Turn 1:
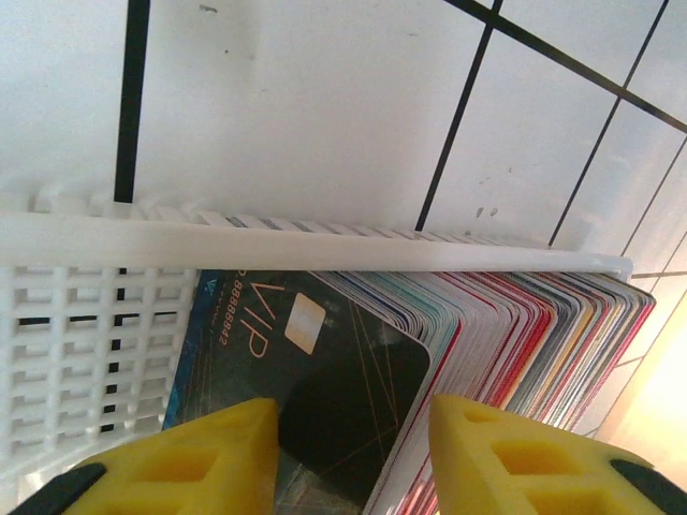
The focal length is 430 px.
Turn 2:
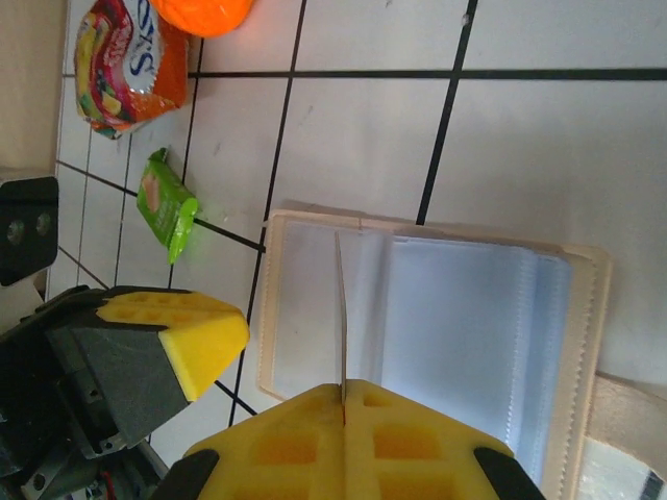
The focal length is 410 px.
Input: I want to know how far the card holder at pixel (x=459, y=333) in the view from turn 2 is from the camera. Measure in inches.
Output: 6.2 inches.
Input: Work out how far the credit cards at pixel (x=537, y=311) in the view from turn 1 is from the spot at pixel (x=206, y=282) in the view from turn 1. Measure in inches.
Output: 3.5 inches.
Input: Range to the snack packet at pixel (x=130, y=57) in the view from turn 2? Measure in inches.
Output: 10.8 inches.
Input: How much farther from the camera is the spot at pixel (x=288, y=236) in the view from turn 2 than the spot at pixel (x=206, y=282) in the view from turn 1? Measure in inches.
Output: 4.5 inches.
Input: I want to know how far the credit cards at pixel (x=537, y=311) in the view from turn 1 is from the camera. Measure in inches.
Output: 4.6 inches.
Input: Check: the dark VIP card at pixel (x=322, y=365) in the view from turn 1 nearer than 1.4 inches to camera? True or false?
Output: False.
